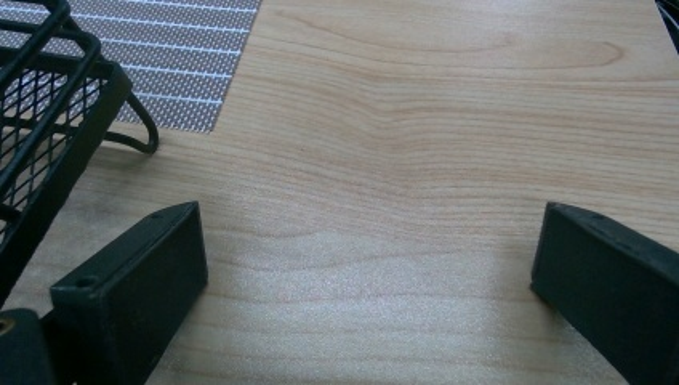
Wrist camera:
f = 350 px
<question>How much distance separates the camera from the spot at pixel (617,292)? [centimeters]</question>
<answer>6.3 cm.</answer>
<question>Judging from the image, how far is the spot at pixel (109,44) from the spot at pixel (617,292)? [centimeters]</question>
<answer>I'd say 17.9 cm.</answer>
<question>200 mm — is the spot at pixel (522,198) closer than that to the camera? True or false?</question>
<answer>True</answer>
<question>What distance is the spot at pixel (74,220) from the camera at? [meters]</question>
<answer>0.104 m.</answer>
